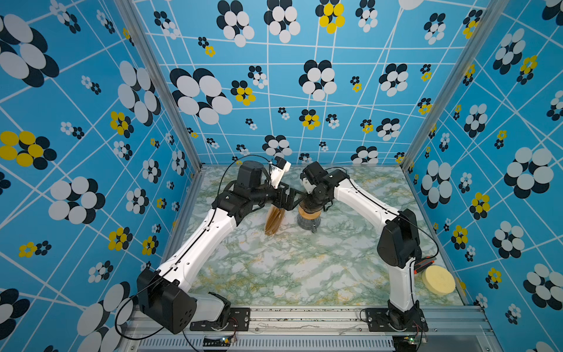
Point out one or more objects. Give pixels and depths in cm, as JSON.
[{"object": "clear glass carafe", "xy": [313, 225], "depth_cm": 90.1}]
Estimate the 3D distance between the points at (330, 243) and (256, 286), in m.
0.35
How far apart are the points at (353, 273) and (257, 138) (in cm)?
78.1
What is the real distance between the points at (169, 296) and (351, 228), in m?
0.78
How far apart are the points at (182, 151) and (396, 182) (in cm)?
113.4
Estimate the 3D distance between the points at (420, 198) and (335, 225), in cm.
51.1
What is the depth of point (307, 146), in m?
1.19
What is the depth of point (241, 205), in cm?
52.7
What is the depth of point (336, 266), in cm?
87.9
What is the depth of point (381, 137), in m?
1.12
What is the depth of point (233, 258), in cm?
89.7
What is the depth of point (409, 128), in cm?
107.9
